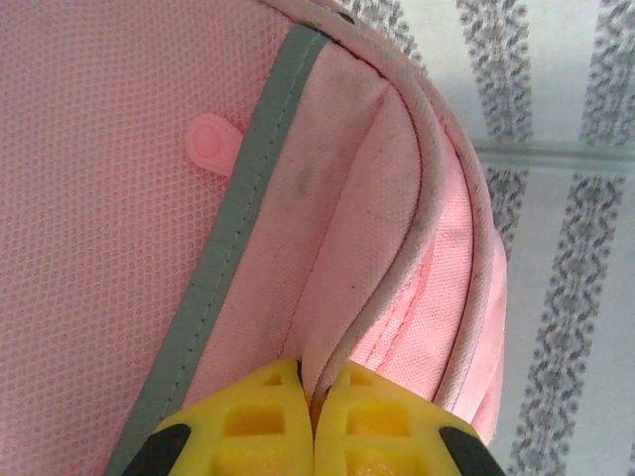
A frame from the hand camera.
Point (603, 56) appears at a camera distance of 17.5 in.
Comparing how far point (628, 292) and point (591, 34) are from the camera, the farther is point (628, 292).
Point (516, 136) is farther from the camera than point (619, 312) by 3.7 in.
